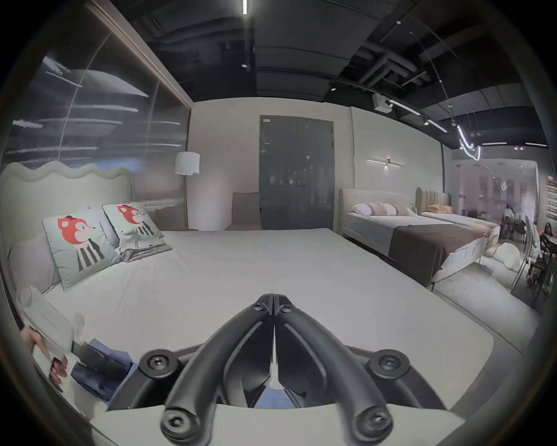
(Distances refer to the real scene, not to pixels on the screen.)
Q: what is distance between the spot at x=204, y=179 and the spot at x=388, y=293
A: 3.05 meters
Q: From where the camera sits, does the spot at x=245, y=218 lie nearer than the spot at x=206, y=223? Yes or no?
A: yes
Q: Tell me the depth offset from the spot at x=189, y=330 to the spot at x=204, y=179.
A: 2.44 meters
Q: Give the depth of the spot at x=388, y=293 relative to the camera.
A: 0.46 meters
Q: How far away from the viewer does the spot at x=209, y=221 sit?
A: 2.87 meters
Q: How much distance separates the camera from the spot at x=289, y=134?
A: 2.78 meters
